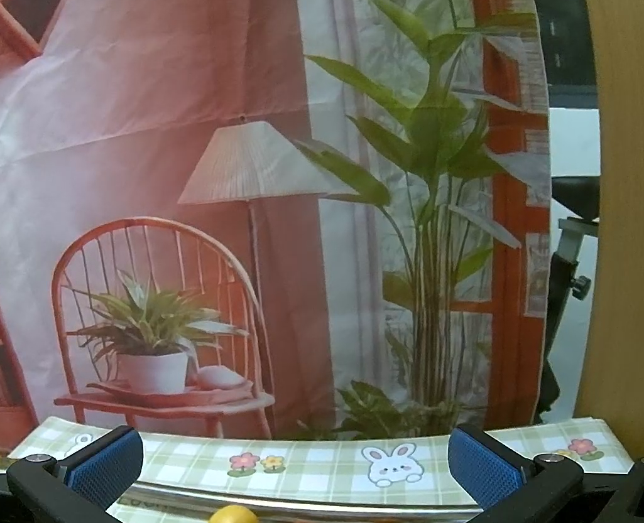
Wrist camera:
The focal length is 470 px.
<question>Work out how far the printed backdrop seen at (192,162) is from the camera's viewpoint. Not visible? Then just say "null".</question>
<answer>~72.6 centimetres</answer>
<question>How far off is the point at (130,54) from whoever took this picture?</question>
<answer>~68.2 centimetres</answer>
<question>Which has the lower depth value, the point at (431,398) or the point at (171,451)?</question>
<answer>the point at (171,451)</answer>
